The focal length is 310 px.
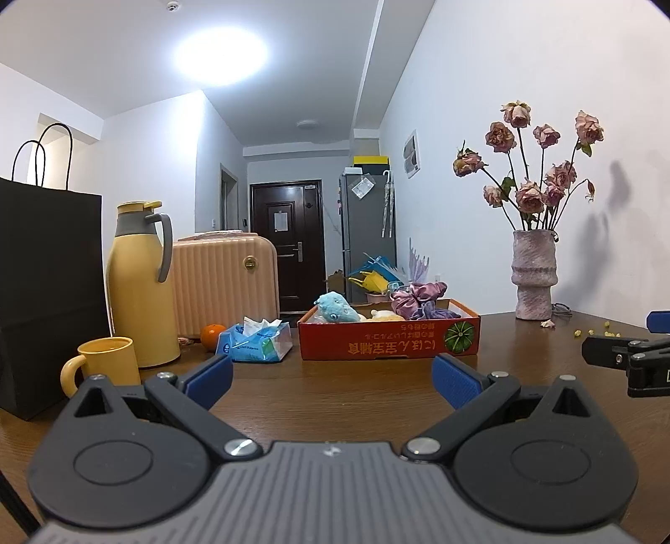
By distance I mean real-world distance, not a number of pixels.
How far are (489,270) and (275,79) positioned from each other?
9.004 ft

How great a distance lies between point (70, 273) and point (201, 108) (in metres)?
3.107

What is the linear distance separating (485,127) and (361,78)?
2.066 meters

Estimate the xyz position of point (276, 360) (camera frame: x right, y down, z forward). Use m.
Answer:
(-0.105, 0.147, 0.555)

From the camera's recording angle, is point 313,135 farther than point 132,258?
Yes

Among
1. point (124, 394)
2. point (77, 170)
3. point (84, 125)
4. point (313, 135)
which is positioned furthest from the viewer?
point (313, 135)

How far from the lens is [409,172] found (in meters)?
2.610

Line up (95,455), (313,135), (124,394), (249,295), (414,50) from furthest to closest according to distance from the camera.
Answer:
(313,135)
(414,50)
(249,295)
(124,394)
(95,455)

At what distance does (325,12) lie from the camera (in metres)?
1.695

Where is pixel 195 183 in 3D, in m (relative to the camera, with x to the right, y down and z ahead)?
(-1.352, -0.944, 2.770)

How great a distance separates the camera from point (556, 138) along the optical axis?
0.530 meters

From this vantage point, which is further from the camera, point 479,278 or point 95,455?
point 479,278

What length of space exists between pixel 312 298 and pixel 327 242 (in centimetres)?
94.0

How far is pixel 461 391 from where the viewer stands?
0.108m

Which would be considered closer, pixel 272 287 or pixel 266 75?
pixel 272 287

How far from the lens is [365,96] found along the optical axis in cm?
294.4

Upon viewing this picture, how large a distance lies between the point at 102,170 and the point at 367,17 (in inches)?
121.88

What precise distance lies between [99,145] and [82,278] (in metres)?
3.583

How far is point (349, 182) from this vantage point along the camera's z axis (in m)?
3.282

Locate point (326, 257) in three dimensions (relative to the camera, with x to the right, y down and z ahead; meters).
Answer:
(-0.113, -0.349, 5.060)

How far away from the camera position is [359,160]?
11.165 ft

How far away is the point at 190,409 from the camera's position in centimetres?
7.3

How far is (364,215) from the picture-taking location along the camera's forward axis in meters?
3.312
